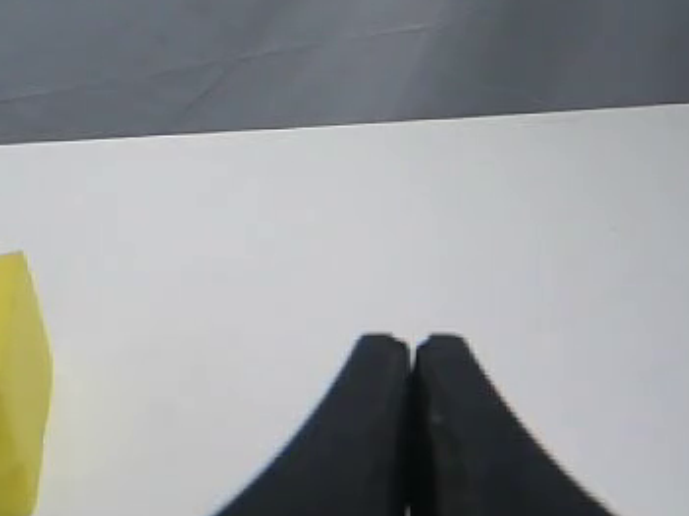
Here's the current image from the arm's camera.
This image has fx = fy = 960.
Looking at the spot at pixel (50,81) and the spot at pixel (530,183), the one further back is the spot at pixel (50,81).
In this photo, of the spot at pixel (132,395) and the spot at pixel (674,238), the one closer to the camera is the spot at pixel (132,395).
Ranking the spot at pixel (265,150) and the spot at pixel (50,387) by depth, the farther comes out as the spot at pixel (265,150).
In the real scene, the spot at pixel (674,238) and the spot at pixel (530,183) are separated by 0.101 m, point to point.
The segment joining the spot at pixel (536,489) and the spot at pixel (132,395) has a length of 0.385 m.
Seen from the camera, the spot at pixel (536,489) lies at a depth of 0.082 m.
